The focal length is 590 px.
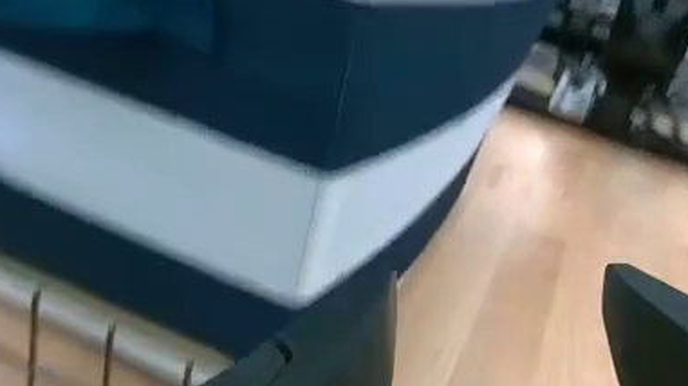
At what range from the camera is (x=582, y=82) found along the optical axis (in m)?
0.795

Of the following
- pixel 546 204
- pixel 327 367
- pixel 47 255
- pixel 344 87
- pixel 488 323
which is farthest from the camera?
pixel 546 204

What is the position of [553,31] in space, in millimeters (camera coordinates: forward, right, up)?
(1034, 389, 300)

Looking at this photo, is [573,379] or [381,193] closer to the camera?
[381,193]

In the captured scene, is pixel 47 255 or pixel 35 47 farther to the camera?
pixel 47 255

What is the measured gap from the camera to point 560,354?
37.3cm

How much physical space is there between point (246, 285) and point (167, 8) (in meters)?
0.118

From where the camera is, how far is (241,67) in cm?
20.6

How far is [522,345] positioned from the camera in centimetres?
37.6

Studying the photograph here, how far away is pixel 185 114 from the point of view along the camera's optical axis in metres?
0.227

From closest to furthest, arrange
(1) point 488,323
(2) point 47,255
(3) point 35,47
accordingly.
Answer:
(3) point 35,47
(2) point 47,255
(1) point 488,323

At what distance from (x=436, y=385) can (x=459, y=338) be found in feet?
0.151

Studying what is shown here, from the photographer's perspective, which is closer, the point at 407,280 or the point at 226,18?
the point at 226,18

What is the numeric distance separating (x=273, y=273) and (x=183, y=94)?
0.263 feet

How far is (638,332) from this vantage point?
84 mm

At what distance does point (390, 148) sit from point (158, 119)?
0.295 ft

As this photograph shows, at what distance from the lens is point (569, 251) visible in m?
0.482

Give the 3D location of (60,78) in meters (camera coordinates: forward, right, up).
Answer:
(0.246, -0.108, 0.045)

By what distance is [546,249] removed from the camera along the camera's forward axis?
1.570 ft

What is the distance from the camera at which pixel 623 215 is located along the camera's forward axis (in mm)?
550

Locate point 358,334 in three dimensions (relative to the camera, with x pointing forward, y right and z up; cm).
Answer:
(7.8, 0.2, -1.9)

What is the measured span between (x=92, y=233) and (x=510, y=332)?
0.256m

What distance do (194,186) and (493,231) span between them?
1.025 ft
